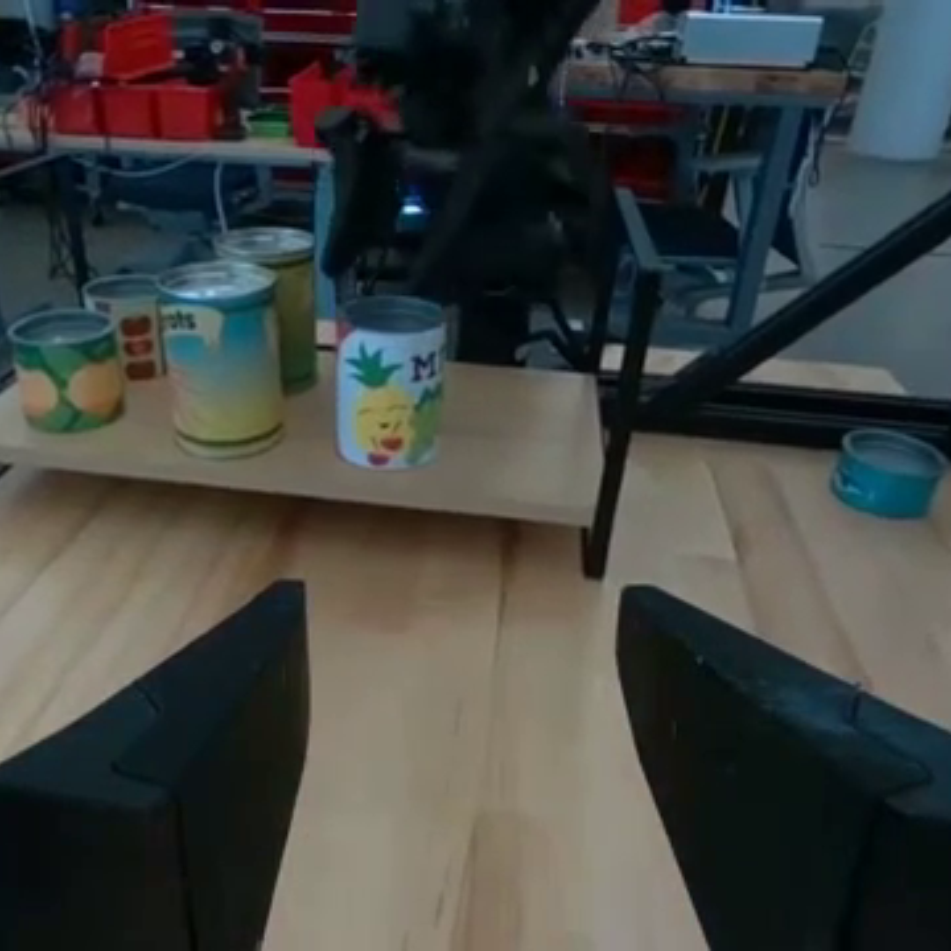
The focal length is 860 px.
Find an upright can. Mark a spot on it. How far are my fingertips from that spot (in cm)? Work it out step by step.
Where the fingertips would meet: pixel (484, 635), depth ≈ 11.0 cm
Upright can: pixel (392, 384), depth ≈ 47.1 cm
Ahead = object depth - fingertip depth = 47.1 - 11.0 = 36.1 cm
Right of the fingertips ≈ -1.7 cm
Down from the fingertips ≈ -7.5 cm
Total distance = √(ahead² + right² + down²) = √(36.1² + (-1.7)² + (-7.5)²) = 36.9 cm
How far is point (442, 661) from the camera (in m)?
0.430
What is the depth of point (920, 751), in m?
0.065
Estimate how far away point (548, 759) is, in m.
0.378
